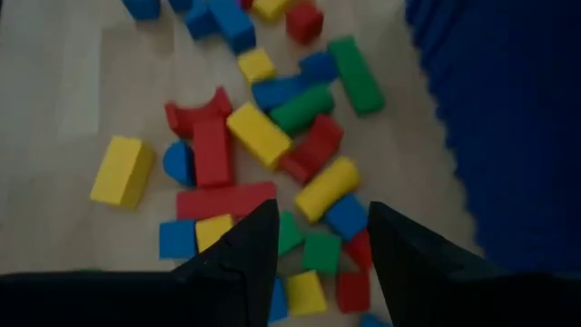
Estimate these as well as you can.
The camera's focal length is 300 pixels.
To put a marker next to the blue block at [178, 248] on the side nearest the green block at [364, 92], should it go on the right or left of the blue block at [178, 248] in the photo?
right
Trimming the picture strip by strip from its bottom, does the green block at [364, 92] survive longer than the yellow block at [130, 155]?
yes
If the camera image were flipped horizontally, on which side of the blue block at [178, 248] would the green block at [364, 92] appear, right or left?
left
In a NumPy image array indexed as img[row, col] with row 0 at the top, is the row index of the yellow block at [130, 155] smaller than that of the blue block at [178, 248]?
yes
